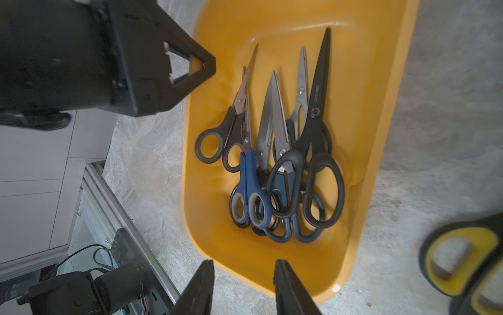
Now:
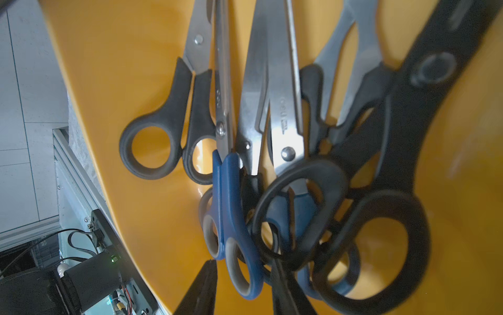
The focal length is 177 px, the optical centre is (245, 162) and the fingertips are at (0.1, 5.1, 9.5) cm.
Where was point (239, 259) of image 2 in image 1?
[256, 206]
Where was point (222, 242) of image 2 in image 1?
[246, 204]
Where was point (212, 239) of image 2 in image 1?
[237, 209]
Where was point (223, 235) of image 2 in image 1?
[247, 197]
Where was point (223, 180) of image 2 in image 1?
[247, 164]
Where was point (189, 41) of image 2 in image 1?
[235, 100]
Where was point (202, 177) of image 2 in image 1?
[232, 167]
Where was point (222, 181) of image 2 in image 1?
[247, 165]
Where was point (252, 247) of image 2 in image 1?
[266, 197]
